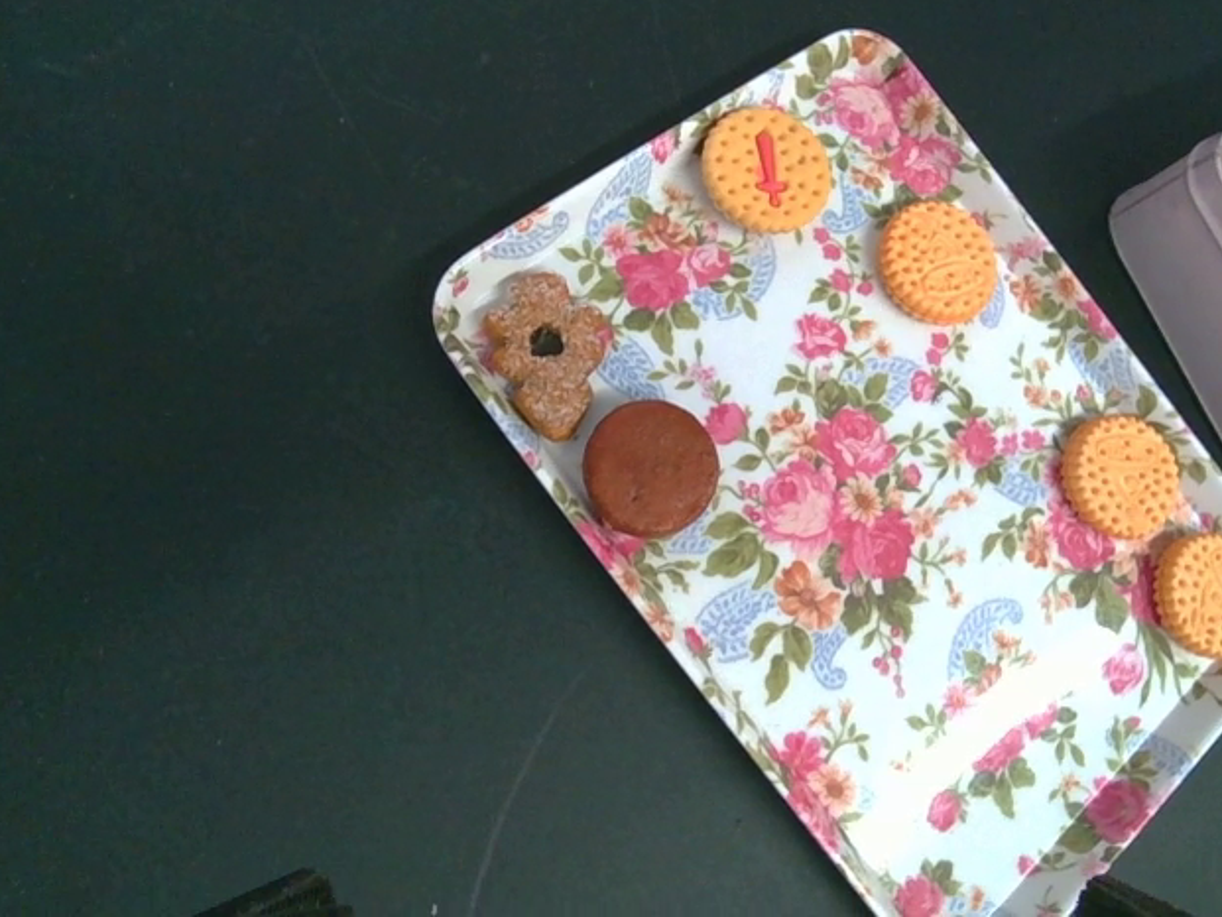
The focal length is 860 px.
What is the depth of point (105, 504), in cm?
25.1
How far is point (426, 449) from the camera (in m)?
0.277
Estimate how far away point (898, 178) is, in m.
0.337
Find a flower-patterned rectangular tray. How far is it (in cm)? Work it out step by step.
Position in the image: (904, 622)
Edge pixels: (633, 151), (1143, 823)
Apparent size = √((1143 - 633)² + (823 - 151)²) = 844 px
Actual size ≈ 29.6 cm
Distance from the camera = focal length · actual size / apparent size = 860 · 29.6 / 844 = 30.2 cm
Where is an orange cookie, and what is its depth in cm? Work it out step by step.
Position in the image: (939, 266)
Edge pixels: (939, 201), (939, 323)
Apparent size = 323 - 201 = 122 px
Actual size ≈ 4.8 cm
Distance from the camera = focal length · actual size / apparent size = 860 · 4.8 / 122 = 33.8 cm
